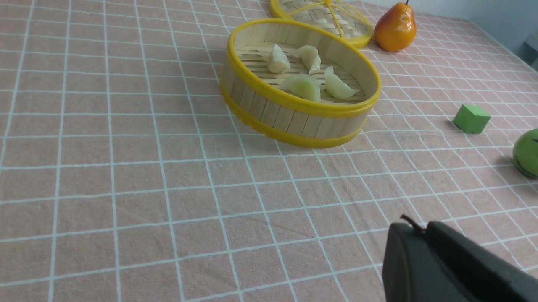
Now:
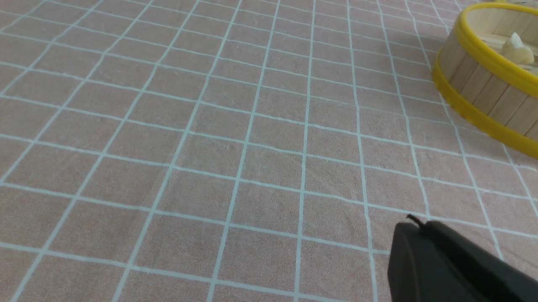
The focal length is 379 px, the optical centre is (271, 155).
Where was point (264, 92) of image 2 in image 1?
[66, 141]
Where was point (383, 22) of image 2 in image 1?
[175, 40]
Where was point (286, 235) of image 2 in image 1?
[106, 271]
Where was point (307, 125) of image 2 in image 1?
[113, 164]
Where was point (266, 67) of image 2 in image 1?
[65, 113]
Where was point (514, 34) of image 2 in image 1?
[275, 46]
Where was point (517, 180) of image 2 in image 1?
[284, 168]
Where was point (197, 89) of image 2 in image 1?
out of view
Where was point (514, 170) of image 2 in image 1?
[282, 160]
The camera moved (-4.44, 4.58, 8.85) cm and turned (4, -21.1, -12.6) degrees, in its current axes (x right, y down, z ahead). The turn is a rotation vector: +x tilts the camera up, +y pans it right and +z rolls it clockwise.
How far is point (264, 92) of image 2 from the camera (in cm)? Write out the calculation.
Match in image 1: (66, 141)
Lens distortion: small
With the camera's turn undone = (66, 141) rotated by (-4, 21.1, 12.6) degrees = (226, 143)
Parallax in y = 143 - 92 = 51 px
Pixels from centre = 143 - 155 = -12 px
Depth = (focal length * move down - pixels from centre * move ahead) / parallax = (379 * 4.58 - (-12) * 8.85) / 51 = (1735.82 - (-106.2)) / 51 = 1842.02 / 51 = 36.1 cm
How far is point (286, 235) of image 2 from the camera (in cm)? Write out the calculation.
Match in image 1: (106, 271)
Lens distortion: small
With the camera's turn undone = (106, 271) rotated by (-4, 21.1, 12.6) degrees = (230, 267)
Parallax in x = 230 - 286 = -56 px
Pixels from centre = 230 - 271 = -41 px
Depth = (focal length * move right - pixels from centre * move ahead) / parallax = (379 * (-4.44) - (-41) * 8.85) / (-56) = (-1682.76 - (-362.85)) / (-56) = -1319.91 / (-56) = 23.6 cm
